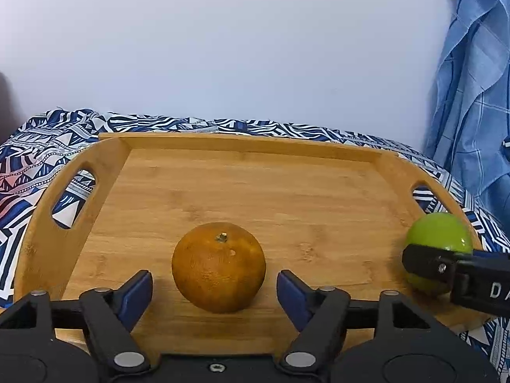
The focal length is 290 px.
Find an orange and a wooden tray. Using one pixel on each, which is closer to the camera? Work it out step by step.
Orange: pixel (218, 262), depth: about 14.4 cm
Wooden tray: pixel (330, 212), depth: about 24.8 cm
Compare the depths: 14.4 < 24.8
Closer to the camera: orange
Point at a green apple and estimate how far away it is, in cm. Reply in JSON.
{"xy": [440, 230], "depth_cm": 15.3}
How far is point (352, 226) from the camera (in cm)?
23.5
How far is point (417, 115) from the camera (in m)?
0.52
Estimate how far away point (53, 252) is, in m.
0.18
